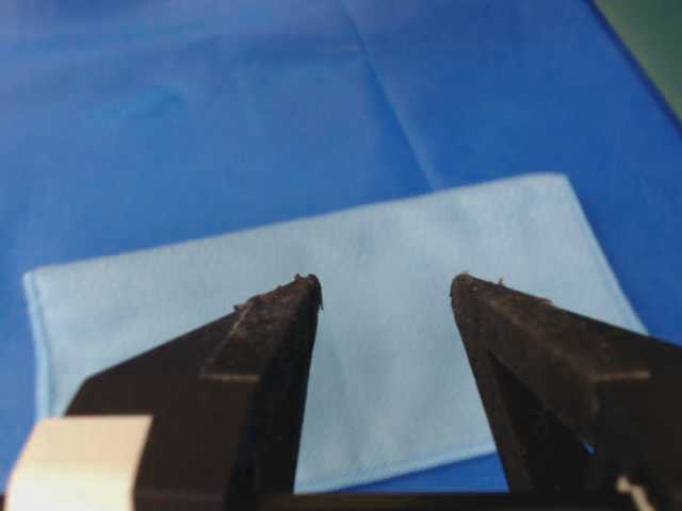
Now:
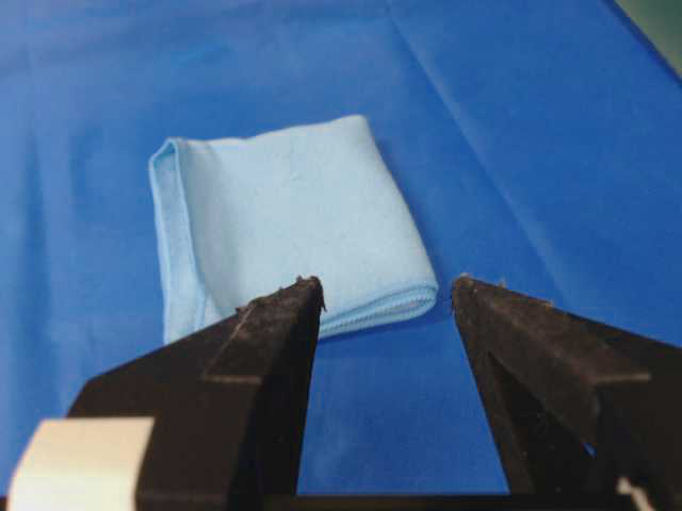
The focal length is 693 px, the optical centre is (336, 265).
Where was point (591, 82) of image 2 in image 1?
[594, 146]
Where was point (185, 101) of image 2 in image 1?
[125, 170]
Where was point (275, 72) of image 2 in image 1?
[230, 131]
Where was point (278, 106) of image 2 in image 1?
[233, 178]
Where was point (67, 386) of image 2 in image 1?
out of view
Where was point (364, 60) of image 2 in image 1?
[334, 114]
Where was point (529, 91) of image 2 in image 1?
[522, 157]
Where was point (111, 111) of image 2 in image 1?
[38, 183]
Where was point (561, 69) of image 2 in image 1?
[559, 128]
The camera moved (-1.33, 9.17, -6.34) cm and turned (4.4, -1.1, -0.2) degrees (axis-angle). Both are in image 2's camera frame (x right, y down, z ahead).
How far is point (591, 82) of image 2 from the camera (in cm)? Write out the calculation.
In image 1: (594, 146)
Lens distortion: small
With the camera's turn undone = (594, 146) rotated by (-4.4, 1.1, 0.2) degrees = (607, 200)
Shift in y = 200 - 82 = 118 px
Pixels from centre = 200 - 265 = -65 px
Depth = (focal length * move down - pixels from centre * move ahead) / shift = (693 * 9.17 - (-65) * (-6.34)) / 118 = (6354.81 - 412.1) / 118 = 5942.71 / 118 = 50.4 cm
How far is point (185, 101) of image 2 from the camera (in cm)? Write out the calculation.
In image 1: (125, 170)
Lens distortion: small
With the camera's turn undone = (125, 170) rotated by (-4.4, 1.1, 0.2) degrees = (141, 223)
Shift in y = 223 - 101 = 122 px
Pixels from centre = 223 - 265 = -42 px
Depth = (focal length * move down - pixels from centre * move ahead) / shift = (693 * 9.17 - (-42) * (-6.34)) / 122 = (6354.81 - 266.28) / 122 = 6088.53 / 122 = 49.9 cm
